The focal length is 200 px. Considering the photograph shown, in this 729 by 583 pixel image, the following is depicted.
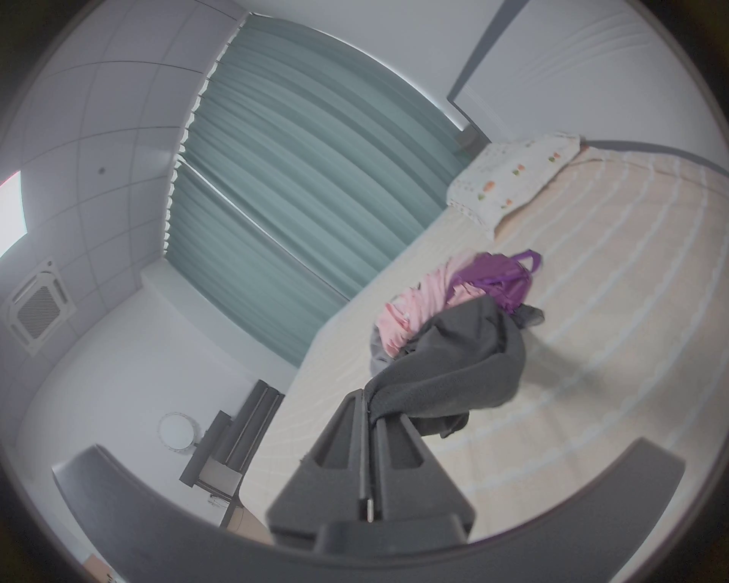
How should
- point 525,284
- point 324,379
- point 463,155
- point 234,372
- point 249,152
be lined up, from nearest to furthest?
point 525,284, point 324,379, point 463,155, point 249,152, point 234,372

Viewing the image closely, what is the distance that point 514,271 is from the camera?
0.346 metres

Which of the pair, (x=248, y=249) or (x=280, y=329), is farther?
(x=280, y=329)

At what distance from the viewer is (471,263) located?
438 mm

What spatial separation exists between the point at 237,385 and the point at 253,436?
31.08 inches

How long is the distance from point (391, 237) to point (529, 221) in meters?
1.186

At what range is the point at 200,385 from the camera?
200.4 centimetres

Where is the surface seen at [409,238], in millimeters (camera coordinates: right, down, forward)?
(363, -430, 1526)

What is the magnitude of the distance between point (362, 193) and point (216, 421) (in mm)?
2880

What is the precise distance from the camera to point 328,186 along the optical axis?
141.9cm

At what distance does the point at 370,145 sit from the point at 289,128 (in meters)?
0.665

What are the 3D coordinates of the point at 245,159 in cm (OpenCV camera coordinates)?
(-104.4, -116.8, 136.2)

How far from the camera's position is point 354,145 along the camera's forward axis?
1.232m

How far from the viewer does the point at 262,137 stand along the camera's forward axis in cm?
125.3

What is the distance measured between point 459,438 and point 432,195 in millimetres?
1485

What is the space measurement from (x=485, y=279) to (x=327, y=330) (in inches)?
50.78

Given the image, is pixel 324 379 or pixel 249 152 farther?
pixel 249 152

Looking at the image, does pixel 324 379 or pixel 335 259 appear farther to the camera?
pixel 335 259

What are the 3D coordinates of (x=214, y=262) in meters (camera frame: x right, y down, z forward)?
(-1.834, -0.365, 2.037)

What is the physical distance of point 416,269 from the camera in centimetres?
87.1

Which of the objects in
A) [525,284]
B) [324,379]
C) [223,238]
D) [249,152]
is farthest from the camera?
[223,238]

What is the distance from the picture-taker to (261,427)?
1.977 m

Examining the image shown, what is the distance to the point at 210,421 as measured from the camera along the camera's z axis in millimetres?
1830
